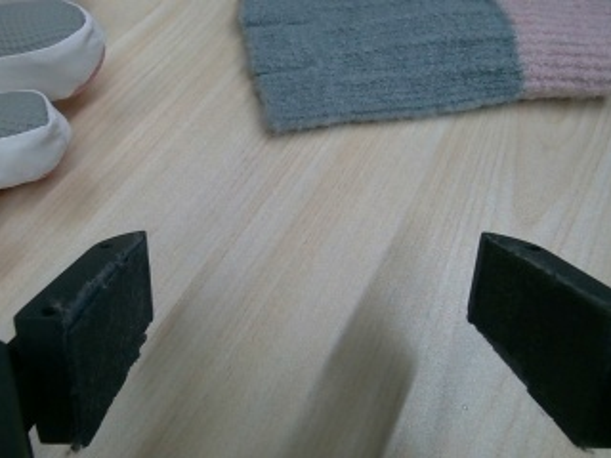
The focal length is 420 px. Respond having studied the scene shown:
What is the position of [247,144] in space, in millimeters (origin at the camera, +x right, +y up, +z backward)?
(-20, 29, -141)

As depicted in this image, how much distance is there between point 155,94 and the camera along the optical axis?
144 millimetres

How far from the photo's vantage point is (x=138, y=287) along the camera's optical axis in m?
0.081

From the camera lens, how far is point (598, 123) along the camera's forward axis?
0.568ft

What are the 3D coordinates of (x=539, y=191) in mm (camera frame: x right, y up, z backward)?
(83, 13, -153)

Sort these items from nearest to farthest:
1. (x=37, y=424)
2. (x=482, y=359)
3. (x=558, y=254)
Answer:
(x=37, y=424) → (x=482, y=359) → (x=558, y=254)

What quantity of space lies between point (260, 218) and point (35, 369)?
0.264 feet

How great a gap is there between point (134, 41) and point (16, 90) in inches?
2.20

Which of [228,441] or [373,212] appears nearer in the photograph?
[228,441]

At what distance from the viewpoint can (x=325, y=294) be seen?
12.3 cm

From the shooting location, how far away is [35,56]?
0.106m

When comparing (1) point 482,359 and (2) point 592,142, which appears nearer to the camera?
(1) point 482,359

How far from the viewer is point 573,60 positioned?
0.161 m

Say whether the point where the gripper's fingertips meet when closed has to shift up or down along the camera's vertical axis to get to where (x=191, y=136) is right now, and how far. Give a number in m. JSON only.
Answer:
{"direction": "up", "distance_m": 0.039}

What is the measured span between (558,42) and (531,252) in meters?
0.120

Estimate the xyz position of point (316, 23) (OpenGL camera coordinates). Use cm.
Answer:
(0.4, 7.9, -15.9)

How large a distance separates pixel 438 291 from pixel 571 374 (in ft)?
0.195

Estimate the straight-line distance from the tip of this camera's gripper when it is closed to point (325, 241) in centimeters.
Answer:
1.7

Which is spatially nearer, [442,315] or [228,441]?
[228,441]

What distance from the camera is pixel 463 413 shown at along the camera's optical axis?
11.5 cm

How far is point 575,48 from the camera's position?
16.2cm

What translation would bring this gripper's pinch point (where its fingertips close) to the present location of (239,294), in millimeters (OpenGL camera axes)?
(-20, -11, -5)

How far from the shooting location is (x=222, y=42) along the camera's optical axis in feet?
0.524

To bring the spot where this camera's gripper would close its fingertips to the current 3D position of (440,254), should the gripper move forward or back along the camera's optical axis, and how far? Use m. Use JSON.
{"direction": "forward", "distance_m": 0.021}

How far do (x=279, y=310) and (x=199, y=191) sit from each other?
0.045 m

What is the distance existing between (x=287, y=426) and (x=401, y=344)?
1.55 inches

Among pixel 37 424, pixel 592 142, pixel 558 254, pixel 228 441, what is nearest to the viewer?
pixel 37 424
